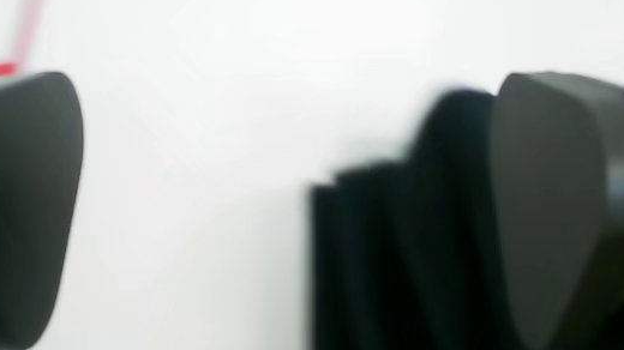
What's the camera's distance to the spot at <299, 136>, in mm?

Approx. 218mm.

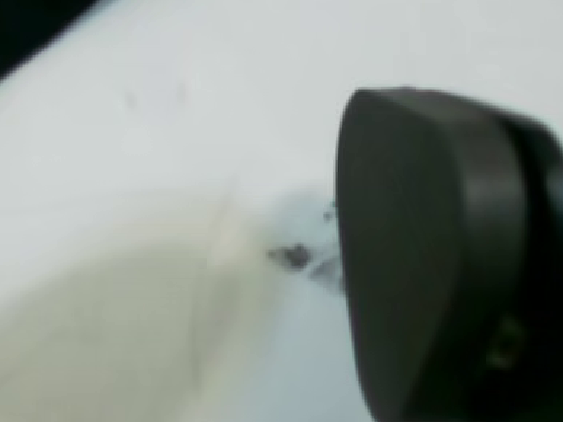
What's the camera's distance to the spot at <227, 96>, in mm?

Approx. 141mm.

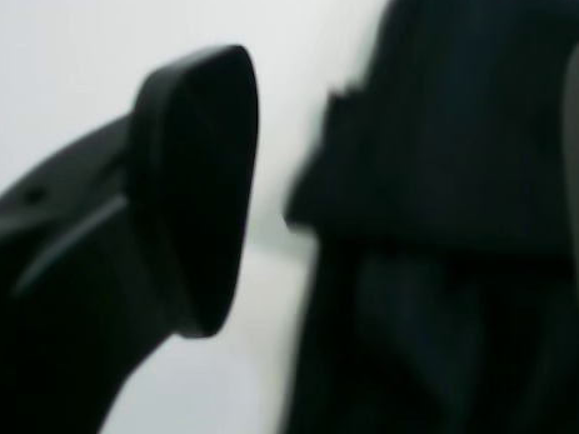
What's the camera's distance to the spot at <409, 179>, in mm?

Approx. 254mm.

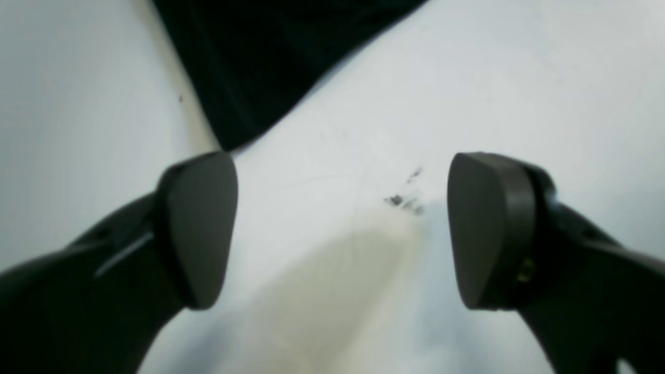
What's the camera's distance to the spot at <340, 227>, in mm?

Approx. 147mm.

